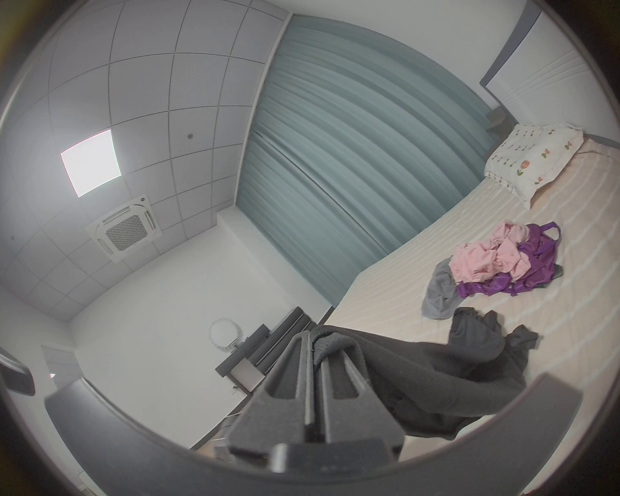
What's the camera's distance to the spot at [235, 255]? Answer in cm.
Roughly 312.0 cm from the viewpoint.
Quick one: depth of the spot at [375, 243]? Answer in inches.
74.0 in from the camera.
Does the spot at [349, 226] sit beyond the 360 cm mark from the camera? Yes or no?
no
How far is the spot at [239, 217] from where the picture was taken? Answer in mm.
Depth: 3173 mm.
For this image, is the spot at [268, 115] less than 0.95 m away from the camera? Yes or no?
no
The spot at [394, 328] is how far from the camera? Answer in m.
0.612 m, roughly.
